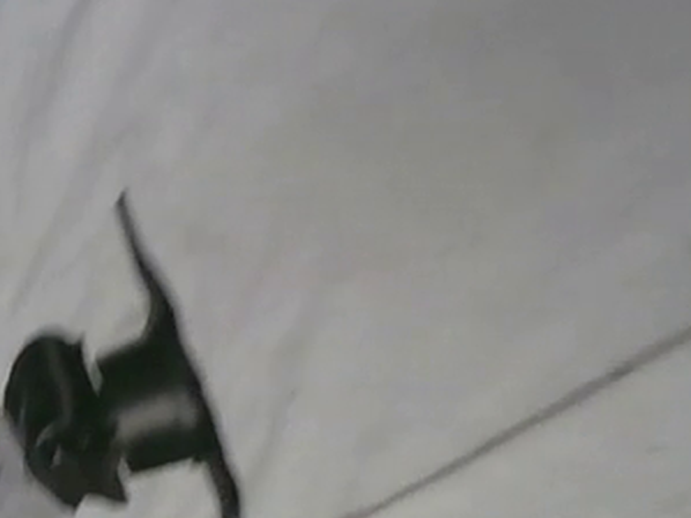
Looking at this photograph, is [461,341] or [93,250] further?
[93,250]

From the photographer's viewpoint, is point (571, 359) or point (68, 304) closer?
point (571, 359)

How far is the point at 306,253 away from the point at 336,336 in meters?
0.022

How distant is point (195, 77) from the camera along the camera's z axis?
241 mm

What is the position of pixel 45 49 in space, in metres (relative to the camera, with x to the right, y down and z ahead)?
(-0.092, -0.063, 0.280)

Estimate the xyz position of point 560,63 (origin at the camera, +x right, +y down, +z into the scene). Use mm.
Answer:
(41, -37, 179)

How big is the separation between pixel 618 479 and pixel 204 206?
12.5 centimetres

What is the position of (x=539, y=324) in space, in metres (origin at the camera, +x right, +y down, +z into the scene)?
(0.039, 0.013, 0.183)

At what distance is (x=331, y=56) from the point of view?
0.698ft

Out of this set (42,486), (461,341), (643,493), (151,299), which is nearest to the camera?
(643,493)

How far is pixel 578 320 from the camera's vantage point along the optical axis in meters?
0.178

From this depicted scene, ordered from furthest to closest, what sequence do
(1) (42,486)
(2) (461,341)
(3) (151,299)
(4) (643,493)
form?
(1) (42,486) → (3) (151,299) → (2) (461,341) → (4) (643,493)

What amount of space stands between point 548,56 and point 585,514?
90mm

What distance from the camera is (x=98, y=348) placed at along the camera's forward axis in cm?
27.0

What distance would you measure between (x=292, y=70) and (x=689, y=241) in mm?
101

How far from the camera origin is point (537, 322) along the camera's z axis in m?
0.183

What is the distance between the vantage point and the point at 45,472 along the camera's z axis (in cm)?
29.1

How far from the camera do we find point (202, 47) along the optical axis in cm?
23.8

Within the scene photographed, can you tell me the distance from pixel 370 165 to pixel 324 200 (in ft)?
0.050

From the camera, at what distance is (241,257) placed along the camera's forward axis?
9.16 inches

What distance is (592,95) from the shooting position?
0.574ft
